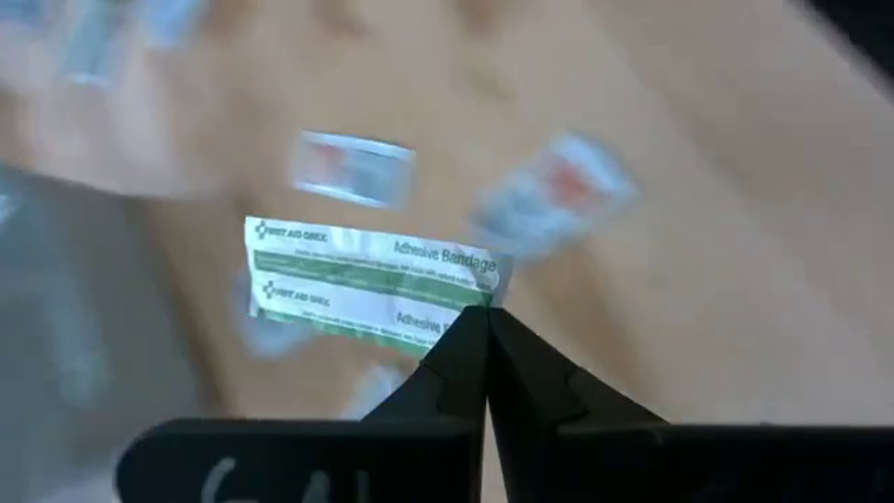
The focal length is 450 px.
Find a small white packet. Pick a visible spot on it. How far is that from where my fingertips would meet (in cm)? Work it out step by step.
Where the fingertips would meet: at (492, 333), depth ≈ 11.0 cm
Small white packet: at (569, 189), depth ≈ 18.2 cm
Ahead = object depth − fingertip depth = 18.2 − 11.0 = 7.2 cm
Right of the fingertips ≈ 3.8 cm
Down from the fingertips ≈ -4.5 cm
Distance = √(ahead² + right² + down²) = √(7.2² + 3.8² + (-4.5)²) = 9.3 cm
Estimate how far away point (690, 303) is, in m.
0.161
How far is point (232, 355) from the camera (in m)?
0.261
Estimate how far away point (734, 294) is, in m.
0.155
